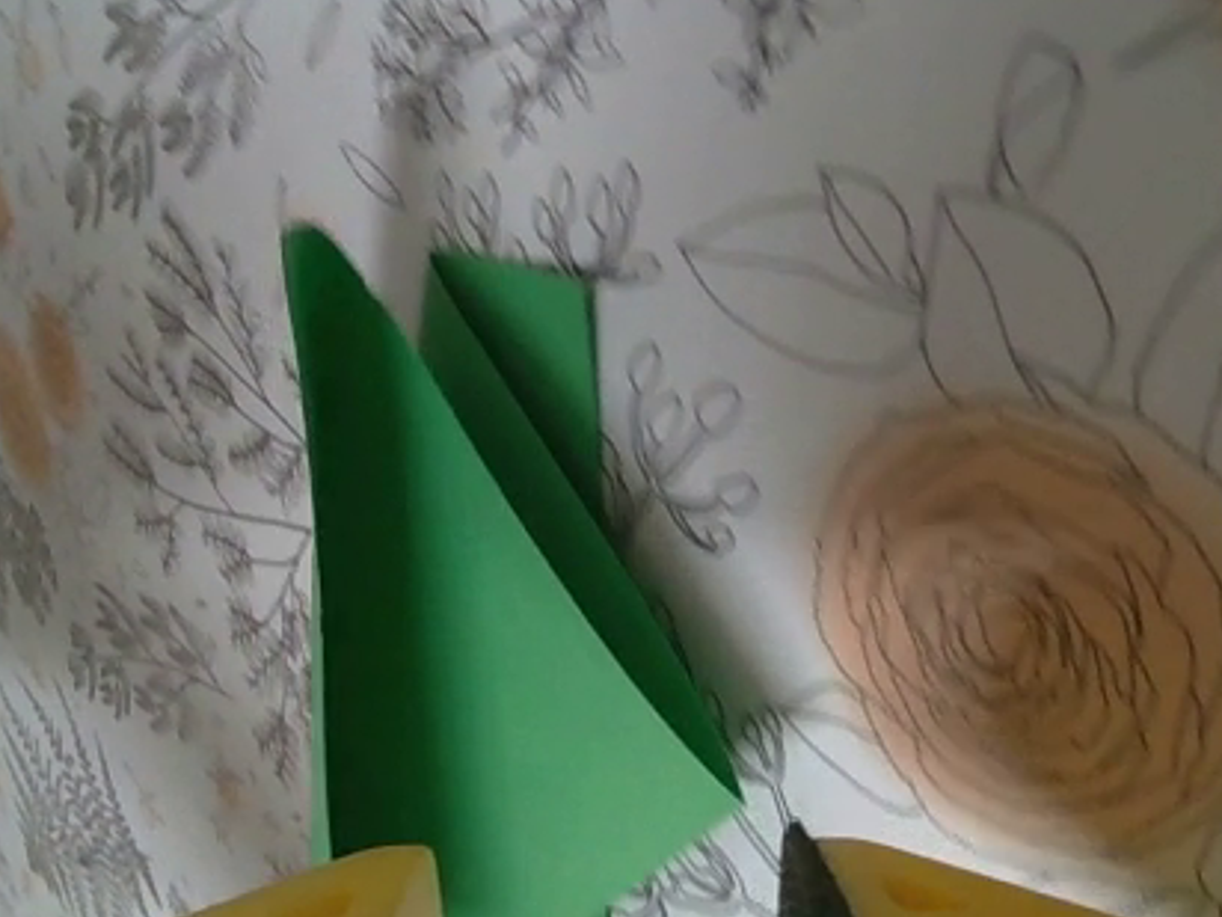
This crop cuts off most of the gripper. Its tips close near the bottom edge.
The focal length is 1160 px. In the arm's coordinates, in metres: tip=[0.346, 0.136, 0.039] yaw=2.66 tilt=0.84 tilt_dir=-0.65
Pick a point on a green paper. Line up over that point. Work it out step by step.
Green paper: pixel (514, 722)
Where the gripper would land: (833, 758)
Offset right in the image ~ -0.041 m
Offset up in the image ~ -0.011 m (measured in the arm's xy plane; from this camera angle, the point appears above the landing spot)
Image right, in the arm's axes = (cos(yaw), sin(yaw)) = (cos(2.66), sin(2.66)) = (-0.886, 0.463)
Image up, in the arm's axes = (-sin(yaw), cos(yaw)) = (-0.463, -0.886)
Move = offset right * image right + offset up * image up = -0.041 * (-0.886, 0.463) + (-0.011) * (-0.463, -0.886) = (0.041, -0.009) m
New position = tip + move = (0.346, 0.136) + (0.041, -0.009) = (0.387, 0.127) m
Length of the move = sqrt(0.041**2 + (-0.009)**2) = 0.042 m
Lined up already (within 0.02 m)? 0.042 >= 0.02, so no
